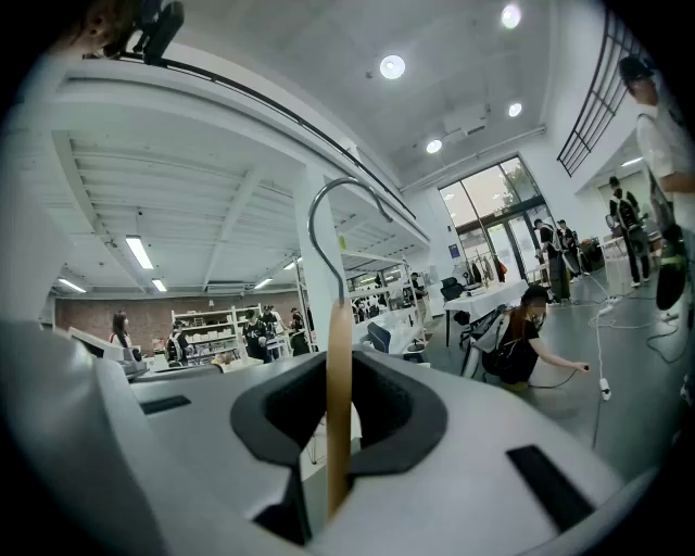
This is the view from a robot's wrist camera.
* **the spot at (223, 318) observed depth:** 4679 millimeters
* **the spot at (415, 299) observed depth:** 2811 millimeters
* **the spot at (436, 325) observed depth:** 3924 millimeters
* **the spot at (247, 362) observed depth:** 1886 millimeters
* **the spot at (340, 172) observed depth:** 1861 millimeters
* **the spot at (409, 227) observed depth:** 3812 millimeters
